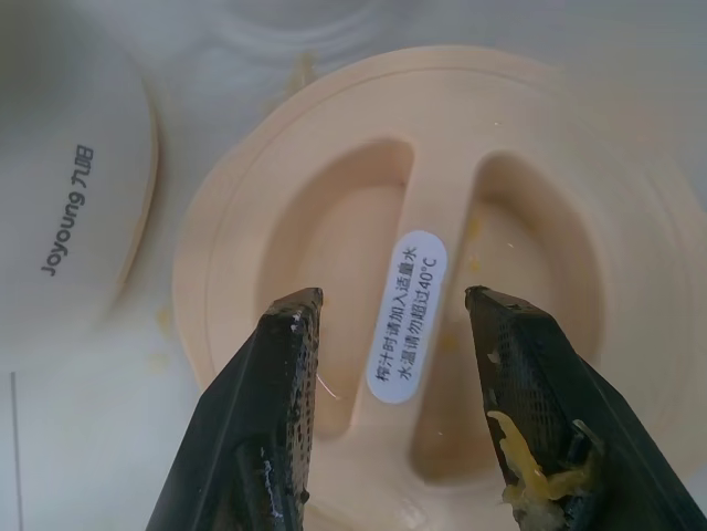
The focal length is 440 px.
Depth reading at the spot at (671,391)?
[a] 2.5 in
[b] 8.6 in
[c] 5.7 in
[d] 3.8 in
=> d
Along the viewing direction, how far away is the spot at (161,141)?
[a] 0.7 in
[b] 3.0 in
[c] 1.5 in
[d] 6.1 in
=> d
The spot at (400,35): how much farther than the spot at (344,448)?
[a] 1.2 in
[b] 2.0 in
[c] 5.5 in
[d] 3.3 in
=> a
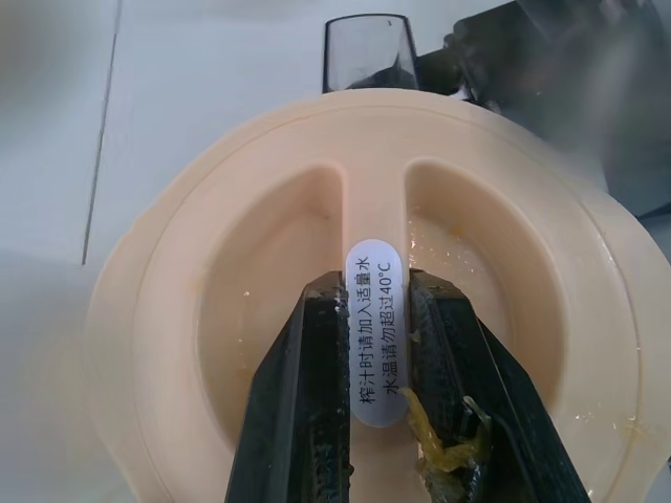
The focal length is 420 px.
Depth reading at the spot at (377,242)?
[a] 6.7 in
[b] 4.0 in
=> b
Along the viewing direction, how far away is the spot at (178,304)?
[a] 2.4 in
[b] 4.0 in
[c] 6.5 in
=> b
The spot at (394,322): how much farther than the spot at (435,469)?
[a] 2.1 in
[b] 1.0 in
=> b
